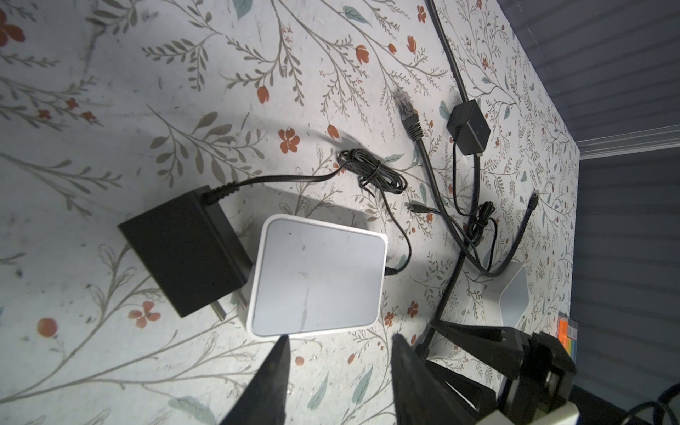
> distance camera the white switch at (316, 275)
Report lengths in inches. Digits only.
6.2
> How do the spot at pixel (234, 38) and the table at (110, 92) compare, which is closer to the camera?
table at (110, 92)
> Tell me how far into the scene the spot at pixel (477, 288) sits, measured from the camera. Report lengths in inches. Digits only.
13.1
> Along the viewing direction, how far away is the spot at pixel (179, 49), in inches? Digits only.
5.2
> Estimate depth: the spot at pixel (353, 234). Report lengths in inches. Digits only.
6.9
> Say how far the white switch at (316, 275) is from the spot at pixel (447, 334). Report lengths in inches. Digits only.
6.1
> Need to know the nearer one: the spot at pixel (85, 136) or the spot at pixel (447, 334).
spot at pixel (85, 136)
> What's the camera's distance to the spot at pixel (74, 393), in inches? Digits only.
4.3
